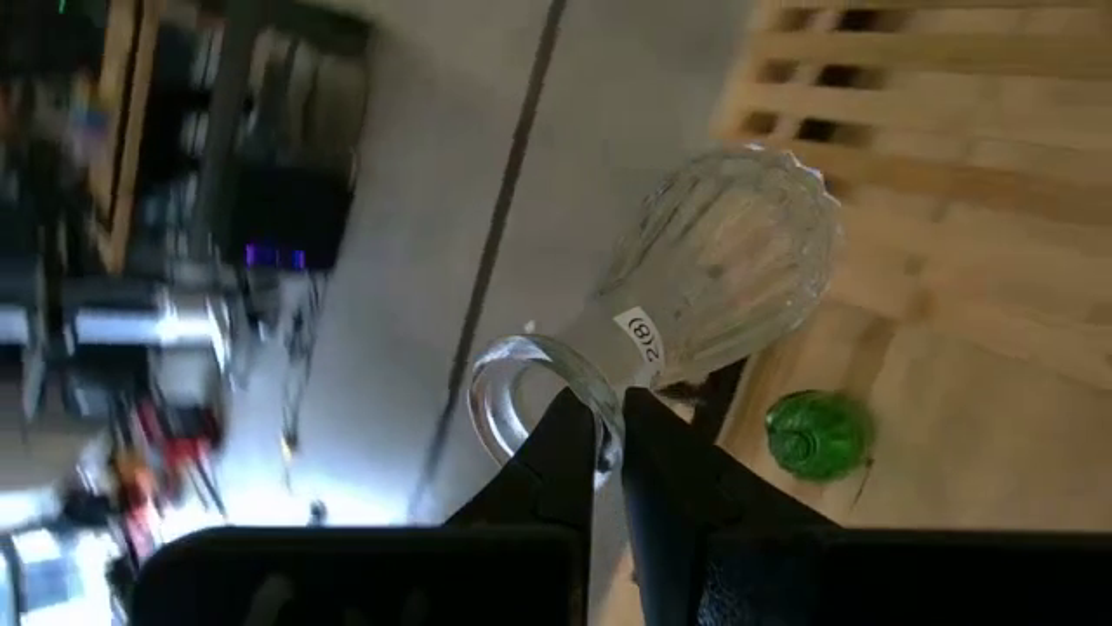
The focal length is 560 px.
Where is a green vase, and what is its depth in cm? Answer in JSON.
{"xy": [817, 419], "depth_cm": 38.3}
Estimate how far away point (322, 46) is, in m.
2.812
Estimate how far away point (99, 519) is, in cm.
369.3
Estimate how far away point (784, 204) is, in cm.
13.9
